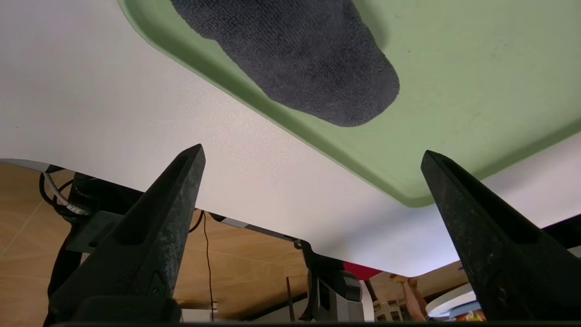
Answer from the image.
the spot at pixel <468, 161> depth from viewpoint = 0.341 m
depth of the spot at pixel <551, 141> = 0.345 m
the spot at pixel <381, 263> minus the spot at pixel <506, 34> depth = 0.380 m
